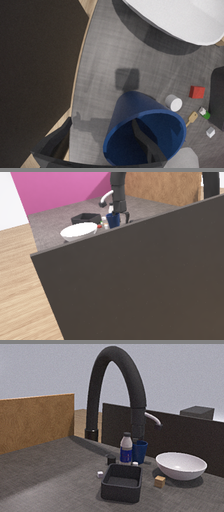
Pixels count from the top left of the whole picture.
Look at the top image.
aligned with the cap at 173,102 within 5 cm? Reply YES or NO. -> NO.
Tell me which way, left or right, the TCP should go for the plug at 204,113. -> Right, that's it.
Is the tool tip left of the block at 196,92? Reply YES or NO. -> YES.
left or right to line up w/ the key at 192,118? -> My answer: right.
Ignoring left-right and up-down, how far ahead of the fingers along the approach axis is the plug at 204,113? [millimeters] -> Around 10 mm forward.
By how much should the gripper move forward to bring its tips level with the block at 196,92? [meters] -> Roughly 0.015 m ahead of the tips.
